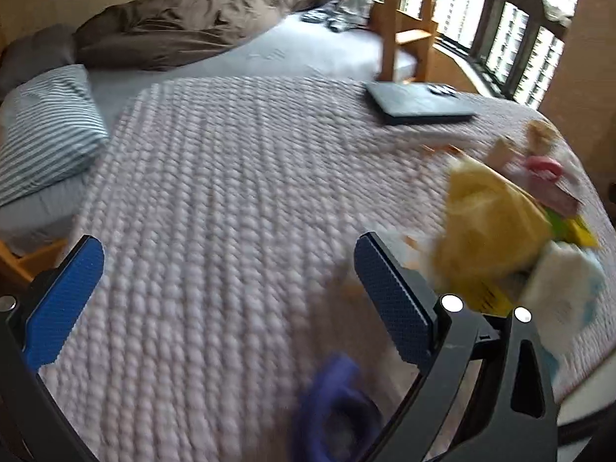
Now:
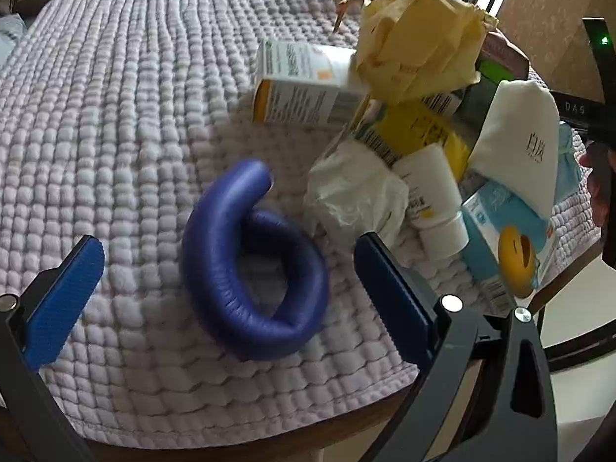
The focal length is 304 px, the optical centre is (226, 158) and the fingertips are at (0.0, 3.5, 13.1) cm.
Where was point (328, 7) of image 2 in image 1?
[410, 145]
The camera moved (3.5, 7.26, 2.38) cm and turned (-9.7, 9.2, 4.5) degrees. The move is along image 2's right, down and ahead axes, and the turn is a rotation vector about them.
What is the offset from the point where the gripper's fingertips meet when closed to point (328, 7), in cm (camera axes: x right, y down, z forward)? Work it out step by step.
Same point in image 1: (410, 145)
Lens distortion: too large to triangulate
Depth by eye ≈ 25.5 cm
Right of the camera ≈ 9.7 cm
Down from the camera ≈ -14.5 cm
From the fingertips = (right, down, depth) - fingertips = (9.7, -14.5, 25.5) - (0.0, 3.5, 13.1) = (9.7, -18.0, 12.4) cm
Between the fingers? no
